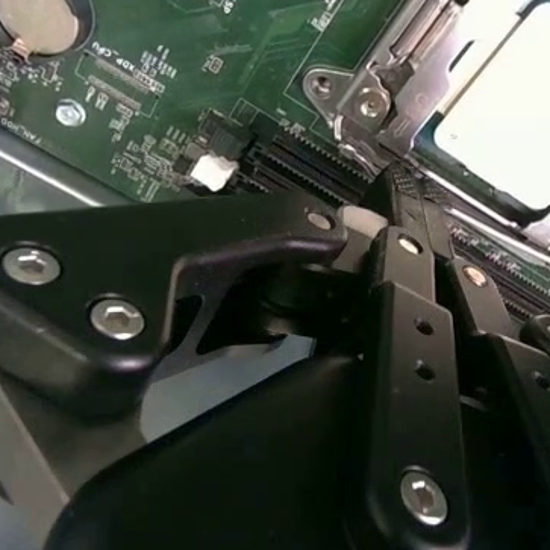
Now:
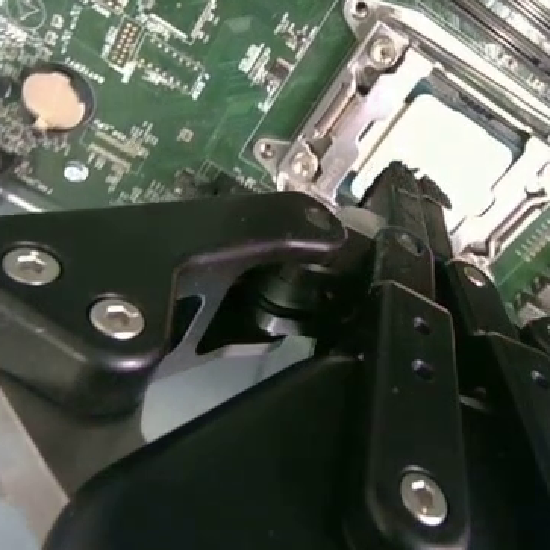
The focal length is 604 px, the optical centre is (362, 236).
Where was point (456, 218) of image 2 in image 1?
out of view
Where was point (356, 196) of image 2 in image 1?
[440, 147]
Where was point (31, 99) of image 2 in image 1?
[6, 11]
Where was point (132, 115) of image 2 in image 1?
[142, 37]
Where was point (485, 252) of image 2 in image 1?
out of view
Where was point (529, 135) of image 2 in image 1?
out of view
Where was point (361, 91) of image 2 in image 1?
out of view
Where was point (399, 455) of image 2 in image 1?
on the gripper
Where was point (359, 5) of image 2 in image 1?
out of view
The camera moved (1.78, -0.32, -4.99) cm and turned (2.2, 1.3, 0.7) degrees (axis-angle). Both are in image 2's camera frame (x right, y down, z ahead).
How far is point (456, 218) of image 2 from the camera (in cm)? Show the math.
In image 1: out of view, so can't triangulate
Depth by eye ~ 20.7 cm
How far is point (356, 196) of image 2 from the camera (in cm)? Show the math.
In image 1: (440, 147)
Lens distortion: small
Corrected for the turn = (440, 147) rotated by (-2.2, -1.3, -0.7) degrees = (425, 170)
Shift in x = 425 - 356 = 69 px
Pixels from centre = 425 - 362 = 63 px
Depth = (focal length * move right - pixels from centre * move ahead) / shift = (604 * 1.78 - 63 * (-4.99)) / 69 = (1075.12 - (-314.37)) / 69 = 1389.49 / 69 = 20.1 cm
